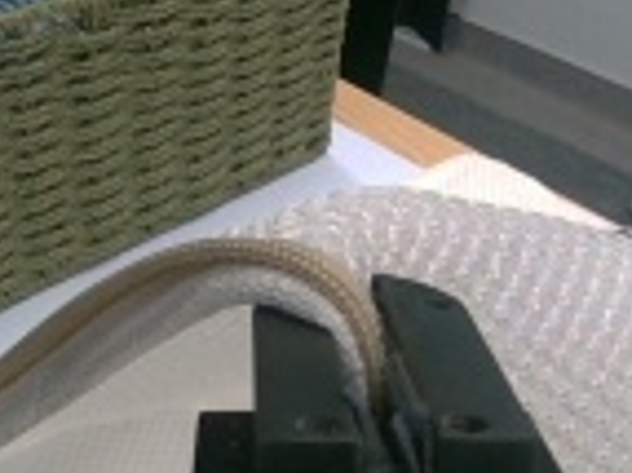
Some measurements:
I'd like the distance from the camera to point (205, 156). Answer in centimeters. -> 41.9 cm
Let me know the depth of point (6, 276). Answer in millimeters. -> 371 mm
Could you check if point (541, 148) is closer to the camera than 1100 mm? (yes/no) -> No
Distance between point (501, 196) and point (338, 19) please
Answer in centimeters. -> 10.9 cm
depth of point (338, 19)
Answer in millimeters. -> 434 mm
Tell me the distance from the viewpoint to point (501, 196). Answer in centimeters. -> 44.8 cm
